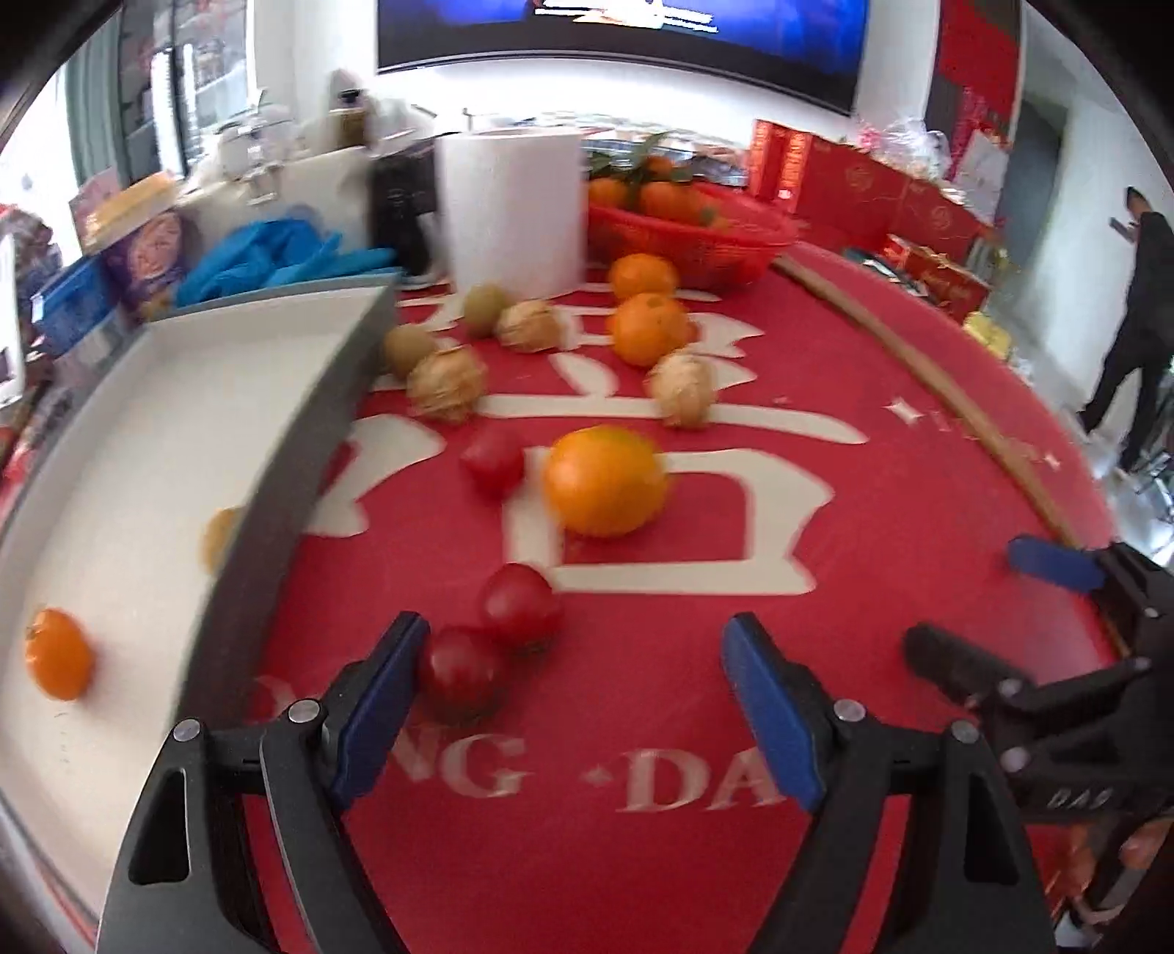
Input: What distance is the orange near 605,481 from the camera at? Give it in mm. Leave out the unit.
Output: 124
Input: What distance is the paper roll near 511,187 from the camera at? Give it in mm. Leave out the unit.
Output: 184
Input: What gripper opening do I need for the orange near 605,481? Give it in mm. Leave out the unit.
Output: 35
